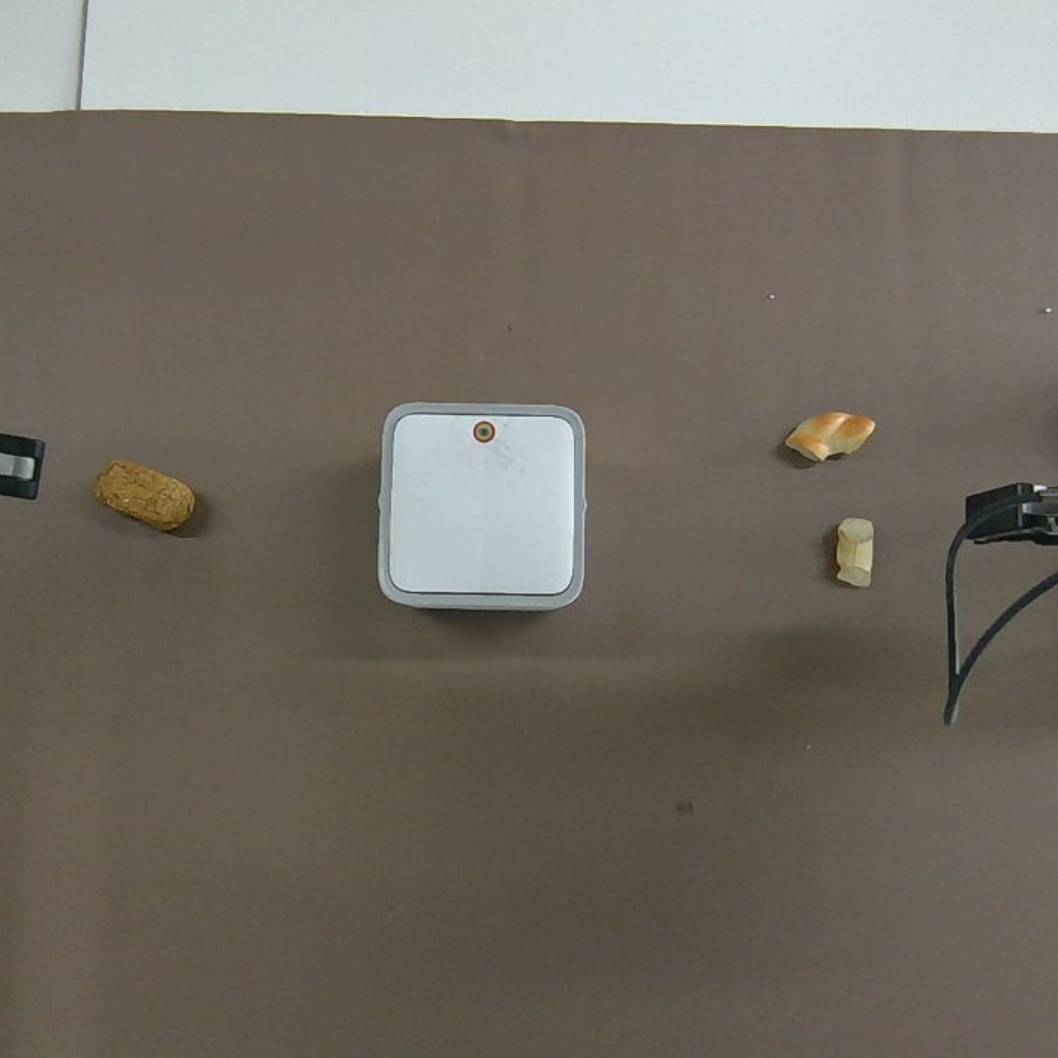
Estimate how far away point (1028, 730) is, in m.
0.856
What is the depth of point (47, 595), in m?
0.857
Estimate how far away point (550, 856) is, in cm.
84.5
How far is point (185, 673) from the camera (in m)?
0.858
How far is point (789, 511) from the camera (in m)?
0.887
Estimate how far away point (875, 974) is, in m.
0.829
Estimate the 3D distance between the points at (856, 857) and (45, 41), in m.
1.012
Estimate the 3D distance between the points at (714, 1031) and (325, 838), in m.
0.348
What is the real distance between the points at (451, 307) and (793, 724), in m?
0.460
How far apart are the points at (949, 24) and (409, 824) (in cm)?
86.7
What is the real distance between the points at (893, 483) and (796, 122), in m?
0.340
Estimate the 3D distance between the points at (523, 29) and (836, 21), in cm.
29.0
